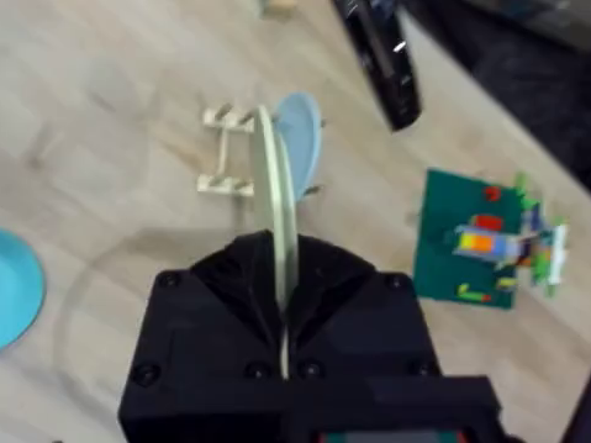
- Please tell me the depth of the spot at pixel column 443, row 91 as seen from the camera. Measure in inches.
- around 23.0 in
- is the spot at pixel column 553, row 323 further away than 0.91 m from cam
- no
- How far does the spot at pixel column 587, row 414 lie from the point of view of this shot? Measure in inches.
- around 29.8 in
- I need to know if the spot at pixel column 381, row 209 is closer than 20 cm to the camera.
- no
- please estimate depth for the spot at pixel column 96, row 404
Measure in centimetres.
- around 43.2 cm
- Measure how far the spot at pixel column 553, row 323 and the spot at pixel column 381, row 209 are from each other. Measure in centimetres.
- around 32.2 cm
